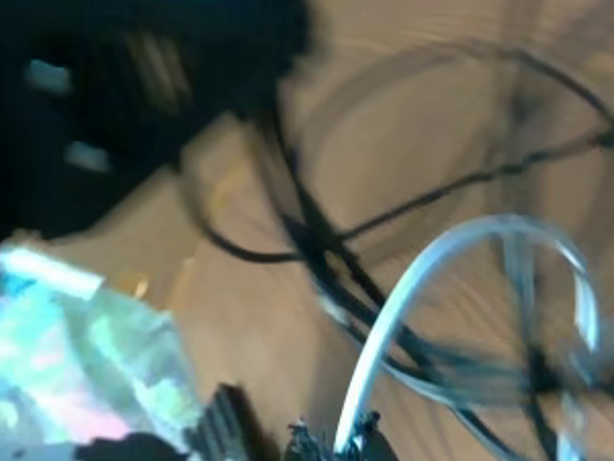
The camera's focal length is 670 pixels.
Point <99, 244> is how far from the camera (centimetres)? Round it.
The camera sees point <99, 244> at a depth of 97 cm.
From where this photo was taken, how far away is point <406, 31> (centimetres)? Round it.
Point <406, 31> lies at roughly 70 cm from the camera.
Say the depth of point <115, 310>. (Unit: centimetres) Round it.
The depth of point <115, 310> is 102 cm.
